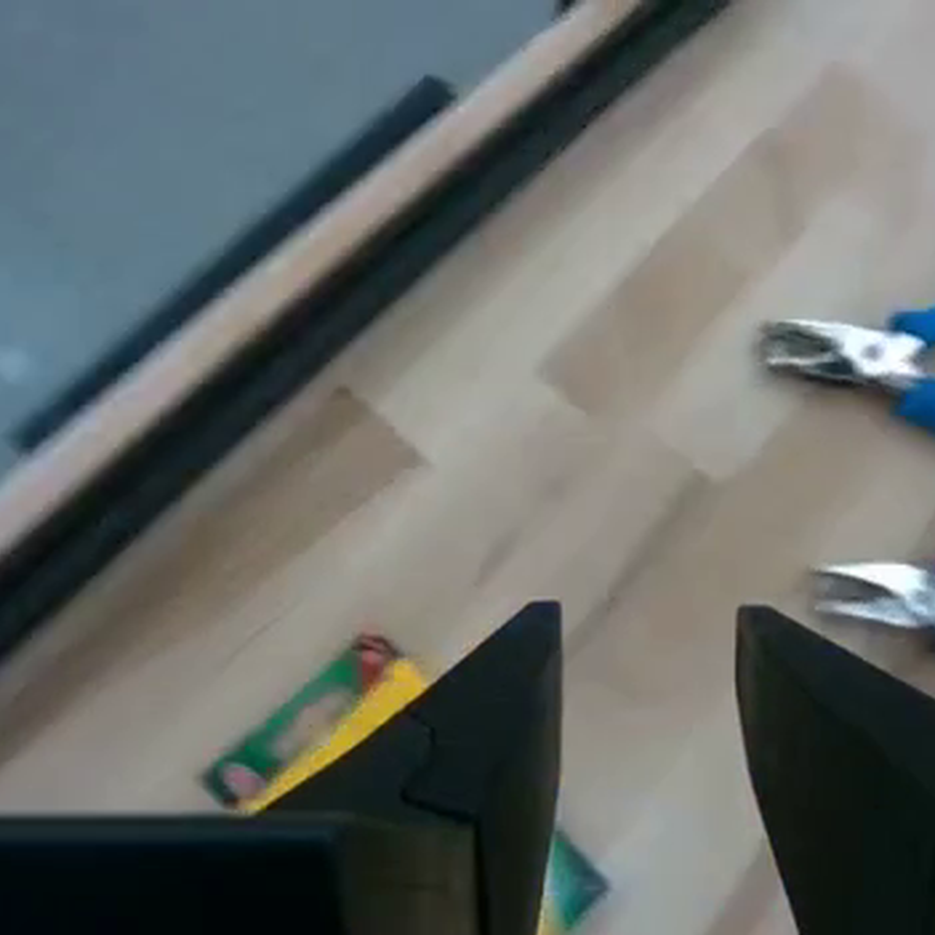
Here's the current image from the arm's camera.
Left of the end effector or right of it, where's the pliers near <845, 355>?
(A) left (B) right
B

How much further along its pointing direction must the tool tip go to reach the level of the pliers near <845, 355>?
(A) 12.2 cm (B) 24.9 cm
B

